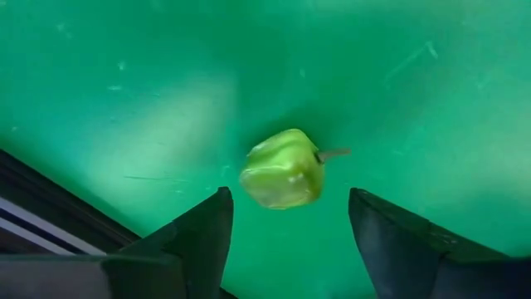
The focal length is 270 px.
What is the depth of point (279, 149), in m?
0.107
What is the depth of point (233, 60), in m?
0.100
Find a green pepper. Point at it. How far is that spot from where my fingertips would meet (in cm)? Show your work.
Where the fingertips would meet: pixel (292, 199), depth ~ 11.0 cm
Green pepper: pixel (283, 169), depth ~ 10.3 cm
Ahead = object depth - fingertip depth = 10.3 - 11.0 = -0.7 cm
Right of the fingertips ~ -0.4 cm
Down from the fingertips ~ -1.3 cm
Total distance = sqrt(ahead**2 + right**2 + down**2) = sqrt((-0.7)**2 + (-0.4)**2 + (-1.3)**2) = 1.5 cm
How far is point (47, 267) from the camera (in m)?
0.035
